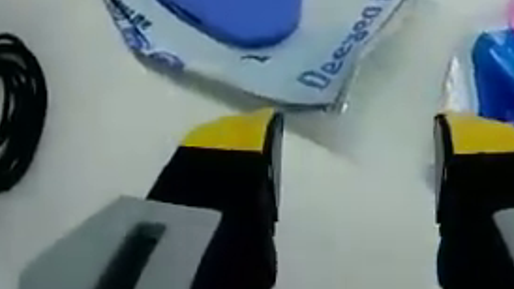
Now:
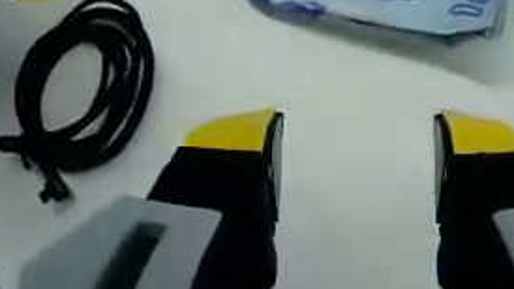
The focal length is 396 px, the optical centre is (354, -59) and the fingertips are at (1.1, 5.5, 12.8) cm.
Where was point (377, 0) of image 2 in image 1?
[237, 59]
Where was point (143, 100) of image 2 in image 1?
[37, 136]
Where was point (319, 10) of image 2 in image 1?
[180, 66]
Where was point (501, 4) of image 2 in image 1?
[348, 77]
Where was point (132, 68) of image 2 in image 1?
[29, 104]
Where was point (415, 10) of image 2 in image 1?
[266, 74]
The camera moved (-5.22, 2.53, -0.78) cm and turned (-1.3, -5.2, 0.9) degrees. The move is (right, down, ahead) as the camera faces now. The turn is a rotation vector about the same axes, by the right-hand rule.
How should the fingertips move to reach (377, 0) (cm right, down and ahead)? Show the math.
In image 1: (237, 59)
Lens distortion: too large to triangulate
Depth by eye ~ 19.8 cm
Right of the camera = (x - centre x) * depth / focal length = (377 - 354) * 19.8 / 396 = 1.2 cm
Down from the camera = (y - centre y) * depth / focal length = (0 - (-59)) * 19.8 / 396 = 3.0 cm
From the fingertips = (right, down, depth) - fingertips = (1.2, 3.0, 19.8) - (1.1, 5.5, 12.8) = (0.1, -2.5, 7.0) cm
Is that point where the fingertips would close? no
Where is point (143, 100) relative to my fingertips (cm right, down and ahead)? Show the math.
In image 1: (37, 136)
Lens distortion: too large to triangulate
Depth by eye ~ 16.9 cm
Right of the camera ~ -10.8 cm
Down from the camera ~ 8.1 cm
From the fingertips = (right, down, depth) - fingertips = (-10.8, 8.1, 16.9) - (1.1, 5.5, 12.8) = (-11.9, 2.6, 4.1) cm
Is that point where the fingertips would close? no
